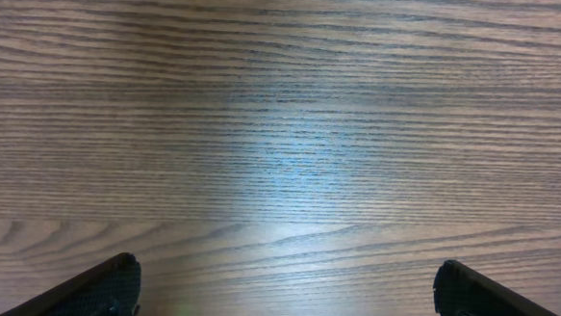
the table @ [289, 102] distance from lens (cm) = 15.1
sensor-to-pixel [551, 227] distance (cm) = 19.1
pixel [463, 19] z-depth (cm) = 12.7
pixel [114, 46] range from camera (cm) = 13.9
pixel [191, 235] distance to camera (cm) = 20.5
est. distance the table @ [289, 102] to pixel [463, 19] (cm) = 8.2
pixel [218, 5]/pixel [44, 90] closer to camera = pixel [218, 5]
